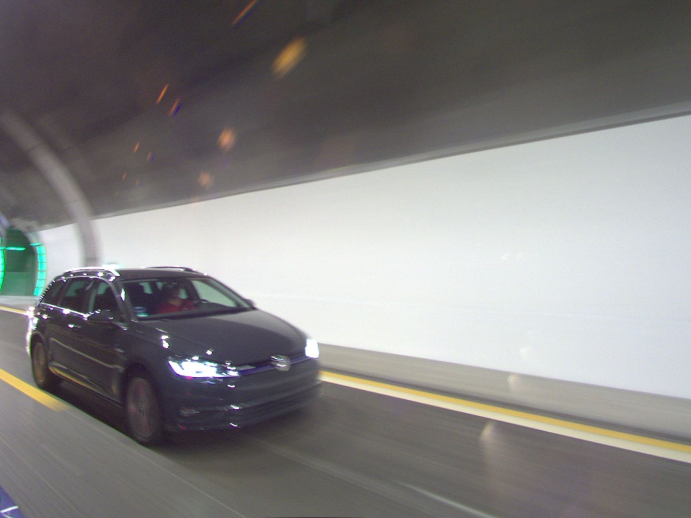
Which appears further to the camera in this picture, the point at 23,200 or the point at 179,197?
the point at 23,200

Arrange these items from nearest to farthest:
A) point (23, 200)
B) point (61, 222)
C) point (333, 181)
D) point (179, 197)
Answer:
1. point (333, 181)
2. point (179, 197)
3. point (61, 222)
4. point (23, 200)

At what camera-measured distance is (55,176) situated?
13.9m

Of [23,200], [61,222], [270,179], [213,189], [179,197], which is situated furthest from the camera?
[23,200]

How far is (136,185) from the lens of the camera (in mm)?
11598

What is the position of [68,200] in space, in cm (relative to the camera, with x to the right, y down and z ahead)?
(-972, -199, 1444)

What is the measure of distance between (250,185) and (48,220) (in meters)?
12.2

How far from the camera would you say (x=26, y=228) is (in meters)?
18.1

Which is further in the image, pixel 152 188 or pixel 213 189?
pixel 152 188

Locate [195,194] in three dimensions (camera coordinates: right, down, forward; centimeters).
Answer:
(-369, -152, 1033)

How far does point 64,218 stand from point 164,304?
41.1 feet

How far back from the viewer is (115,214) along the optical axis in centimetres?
1301

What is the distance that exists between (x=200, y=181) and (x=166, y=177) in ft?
4.20

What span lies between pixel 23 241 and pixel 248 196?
18531 millimetres

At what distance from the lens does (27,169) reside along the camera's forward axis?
14.6m

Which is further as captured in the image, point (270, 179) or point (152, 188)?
point (152, 188)

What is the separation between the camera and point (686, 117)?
16.1 feet

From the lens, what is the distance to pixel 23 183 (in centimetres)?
1559

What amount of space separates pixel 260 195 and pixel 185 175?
249cm

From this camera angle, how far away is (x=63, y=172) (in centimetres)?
1364

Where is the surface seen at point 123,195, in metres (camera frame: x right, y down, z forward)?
(-6.54, -1.82, 12.25)

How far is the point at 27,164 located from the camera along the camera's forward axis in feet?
47.4

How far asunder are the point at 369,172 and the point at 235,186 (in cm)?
353
